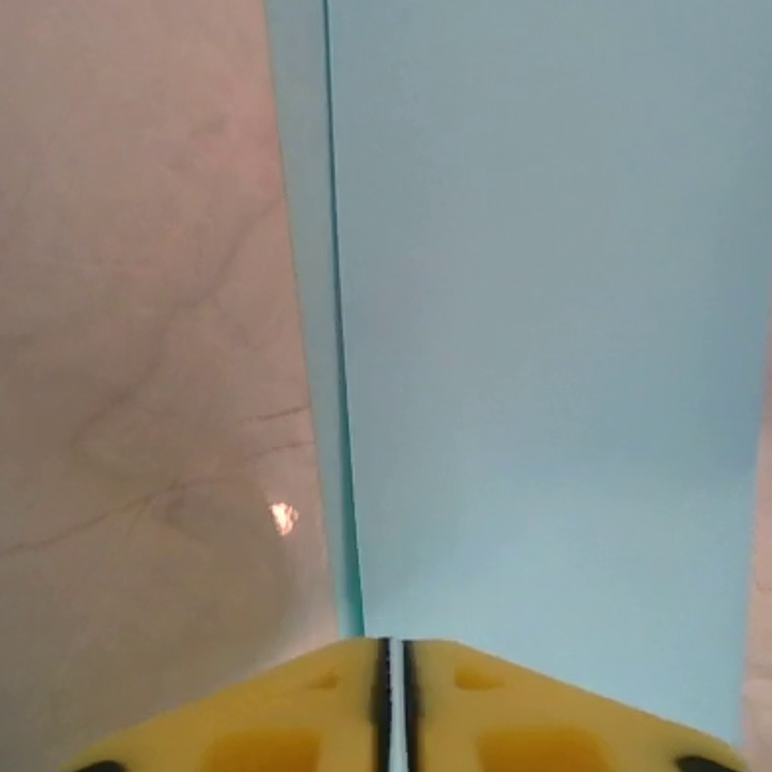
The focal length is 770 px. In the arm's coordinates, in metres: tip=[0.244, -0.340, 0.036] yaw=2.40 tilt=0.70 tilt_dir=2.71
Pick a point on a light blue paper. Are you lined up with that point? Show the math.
Light blue paper: pixel (561, 81)
Where the gripper would land if lowered vertically: (329, 627)
Gap right in the picture ~ 0.039 m
Gap up in the picture ~ 0.071 m
Picture right, in the arm's axes = (cos(yaw), sin(yaw)) = (cos(2.40), sin(2.40)) = (-0.737, 0.675)
Picture up, in the arm's axes = (-sin(yaw), cos(yaw)) = (-0.675, -0.737)
Move = gap right * picture right + gap up * picture up = 0.039 * (-0.737, 0.675) + 0.071 * (-0.675, -0.737) = (-0.077, -0.026) m
New position = tip + move = (0.244, -0.340) + (-0.077, -0.026) = (0.167, -0.366) m
Distance to move = sqrt((-0.077)**2 + (-0.026)**2) = 0.081 m
Lined up (within 0.02 m)? 0.081 >= 0.02, so no
